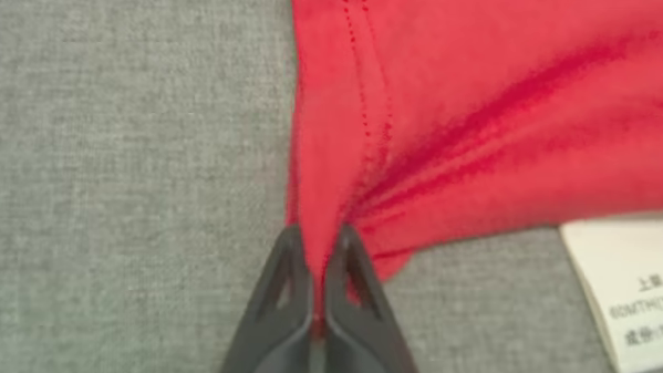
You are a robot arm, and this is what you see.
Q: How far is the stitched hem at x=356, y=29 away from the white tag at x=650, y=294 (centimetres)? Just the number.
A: 7.9
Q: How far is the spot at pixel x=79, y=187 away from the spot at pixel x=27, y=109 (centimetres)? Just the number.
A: 2.1
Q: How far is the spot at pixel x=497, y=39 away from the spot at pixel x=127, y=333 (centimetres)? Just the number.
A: 9.7
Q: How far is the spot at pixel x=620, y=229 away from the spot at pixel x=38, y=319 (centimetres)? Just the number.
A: 11.0
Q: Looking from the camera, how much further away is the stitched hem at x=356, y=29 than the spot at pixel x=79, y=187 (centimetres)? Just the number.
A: 2.4
